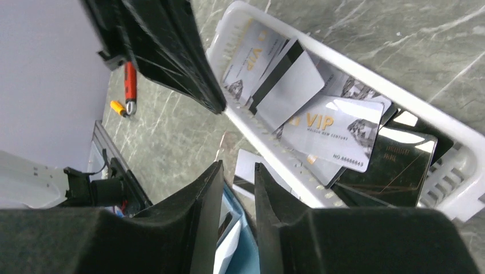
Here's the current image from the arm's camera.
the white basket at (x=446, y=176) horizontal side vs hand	Right.
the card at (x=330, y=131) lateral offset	Right 3.0 inches.
